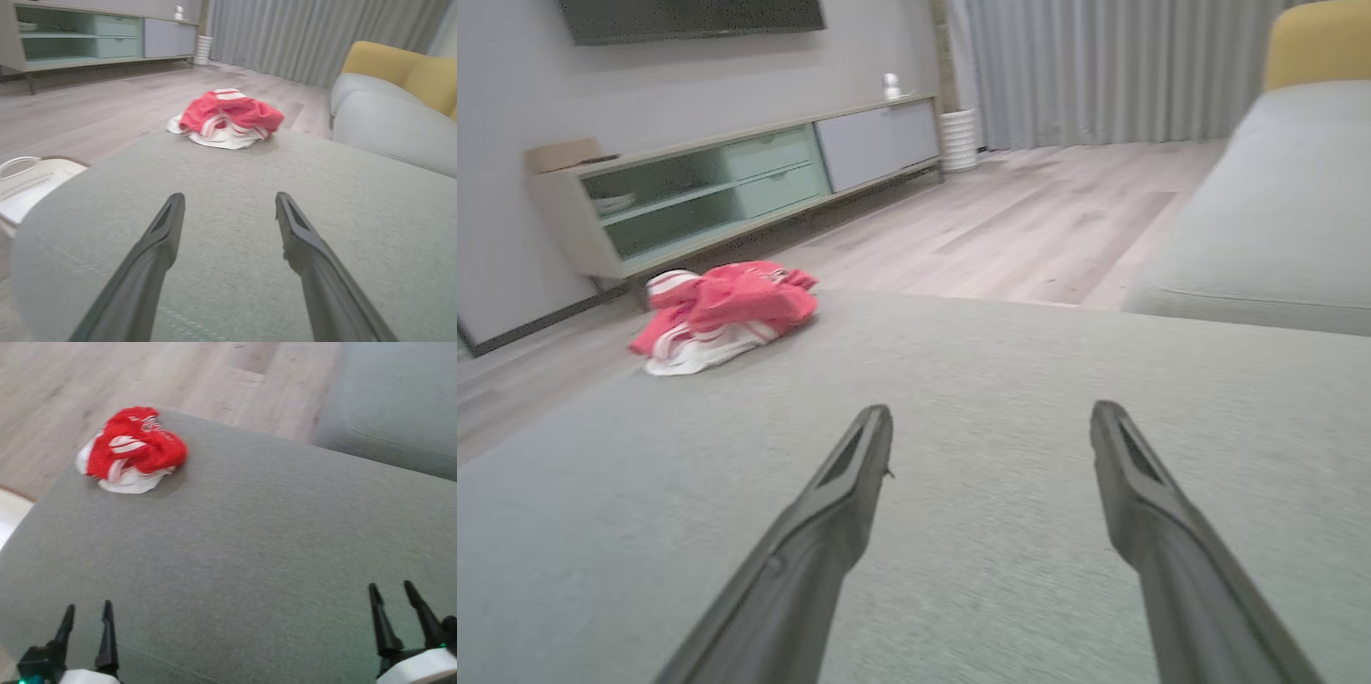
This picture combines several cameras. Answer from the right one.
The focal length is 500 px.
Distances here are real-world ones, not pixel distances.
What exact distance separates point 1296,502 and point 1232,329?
19.6cm

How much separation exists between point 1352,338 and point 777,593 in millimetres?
426

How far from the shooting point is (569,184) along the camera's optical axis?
1.742m

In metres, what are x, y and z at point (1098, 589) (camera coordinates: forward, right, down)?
(0.193, 0.077, 0.105)

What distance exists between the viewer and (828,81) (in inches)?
112.23

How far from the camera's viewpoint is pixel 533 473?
0.406 meters

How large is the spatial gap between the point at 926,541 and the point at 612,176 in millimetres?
2214

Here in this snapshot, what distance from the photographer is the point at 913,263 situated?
1.896 m

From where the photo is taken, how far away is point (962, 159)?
3.427 meters

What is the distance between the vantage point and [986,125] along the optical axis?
409.4 cm

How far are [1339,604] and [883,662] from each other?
0.599 ft

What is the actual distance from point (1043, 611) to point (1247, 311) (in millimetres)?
444

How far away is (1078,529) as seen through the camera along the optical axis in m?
0.220

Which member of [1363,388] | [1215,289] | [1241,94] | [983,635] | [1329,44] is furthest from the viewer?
[1241,94]

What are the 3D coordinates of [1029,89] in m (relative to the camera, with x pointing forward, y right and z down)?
(3.741, 0.865, -1.891)

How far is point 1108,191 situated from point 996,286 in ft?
3.740

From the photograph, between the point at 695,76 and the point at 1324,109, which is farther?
the point at 695,76

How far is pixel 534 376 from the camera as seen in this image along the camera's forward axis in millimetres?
1624

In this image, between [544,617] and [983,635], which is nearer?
[983,635]

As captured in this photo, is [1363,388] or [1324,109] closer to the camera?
[1363,388]

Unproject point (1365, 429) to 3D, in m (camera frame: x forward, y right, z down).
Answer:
(0.227, 0.240, 0.046)

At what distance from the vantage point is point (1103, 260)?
1.545 meters

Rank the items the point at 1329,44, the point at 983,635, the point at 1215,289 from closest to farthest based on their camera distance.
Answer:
the point at 983,635
the point at 1215,289
the point at 1329,44
